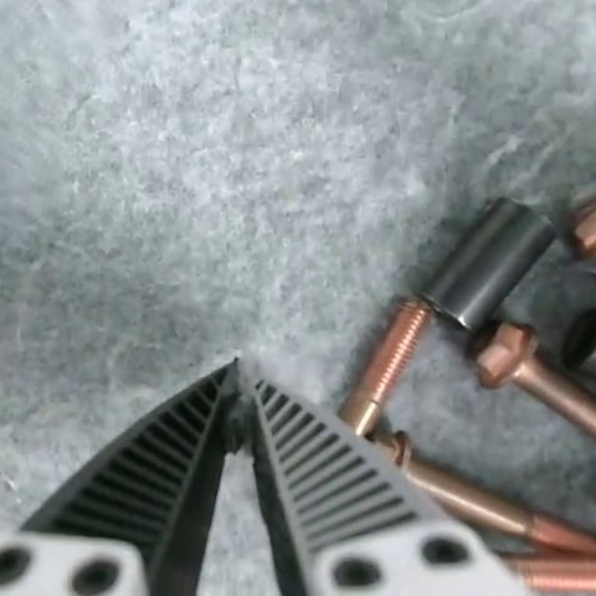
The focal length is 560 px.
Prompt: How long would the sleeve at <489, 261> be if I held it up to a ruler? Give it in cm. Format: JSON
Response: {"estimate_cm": 3.4}

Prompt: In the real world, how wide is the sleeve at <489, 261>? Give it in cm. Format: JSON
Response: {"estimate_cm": 1.7}

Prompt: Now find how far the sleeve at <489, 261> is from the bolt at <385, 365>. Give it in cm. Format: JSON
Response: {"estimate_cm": 3.7}

